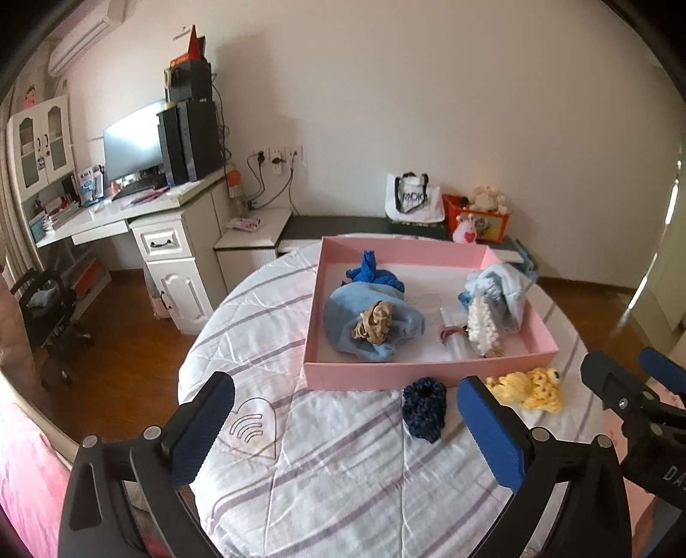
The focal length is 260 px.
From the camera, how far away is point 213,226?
148.4 centimetres

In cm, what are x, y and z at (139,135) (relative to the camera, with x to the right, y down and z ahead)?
(-139.0, -110.4, 119.0)

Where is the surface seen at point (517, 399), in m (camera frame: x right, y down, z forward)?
(0.241, 0.139, 0.317)

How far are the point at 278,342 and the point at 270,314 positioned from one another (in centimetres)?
6.5

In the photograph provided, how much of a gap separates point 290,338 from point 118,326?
2232 mm

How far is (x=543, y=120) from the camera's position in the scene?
1.24 meters

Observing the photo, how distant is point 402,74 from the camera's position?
1196 mm

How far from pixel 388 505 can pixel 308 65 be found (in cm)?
186.8

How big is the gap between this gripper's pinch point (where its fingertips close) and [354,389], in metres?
0.24

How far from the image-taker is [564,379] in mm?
364

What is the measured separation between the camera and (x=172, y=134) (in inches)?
43.21

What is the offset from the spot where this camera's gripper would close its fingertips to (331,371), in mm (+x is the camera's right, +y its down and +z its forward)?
(-19, 53, 205)

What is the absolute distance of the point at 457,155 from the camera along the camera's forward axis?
153.1cm

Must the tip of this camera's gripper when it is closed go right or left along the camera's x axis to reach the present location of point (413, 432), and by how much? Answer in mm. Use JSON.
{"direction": "right", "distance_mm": 82}

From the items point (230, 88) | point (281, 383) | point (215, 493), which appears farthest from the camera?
point (230, 88)

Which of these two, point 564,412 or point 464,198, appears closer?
point 564,412

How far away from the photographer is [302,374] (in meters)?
0.38

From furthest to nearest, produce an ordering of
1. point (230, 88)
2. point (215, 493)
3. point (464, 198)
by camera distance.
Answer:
point (464, 198)
point (230, 88)
point (215, 493)

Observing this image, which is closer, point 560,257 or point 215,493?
point 215,493

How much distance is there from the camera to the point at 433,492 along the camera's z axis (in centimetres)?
25.4

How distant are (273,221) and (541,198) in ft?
6.63

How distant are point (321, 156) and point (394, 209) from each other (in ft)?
1.90

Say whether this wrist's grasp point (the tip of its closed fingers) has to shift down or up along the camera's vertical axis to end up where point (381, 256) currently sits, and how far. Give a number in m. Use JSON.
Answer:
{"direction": "up", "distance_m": 0.132}

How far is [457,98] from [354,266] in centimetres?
152.3

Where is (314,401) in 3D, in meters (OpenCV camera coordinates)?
(-0.041, 0.132, 0.343)

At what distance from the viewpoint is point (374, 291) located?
430 mm
